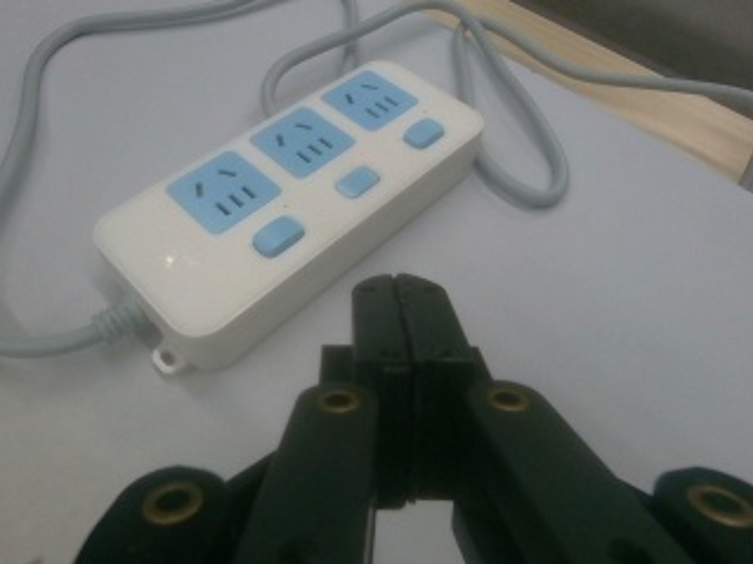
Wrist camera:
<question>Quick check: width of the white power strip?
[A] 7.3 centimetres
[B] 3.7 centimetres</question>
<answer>[A]</answer>
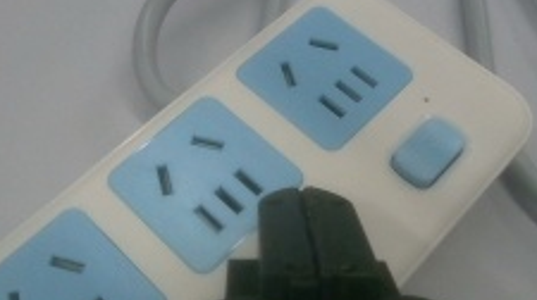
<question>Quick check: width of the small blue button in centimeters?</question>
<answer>1.1 centimetres</answer>
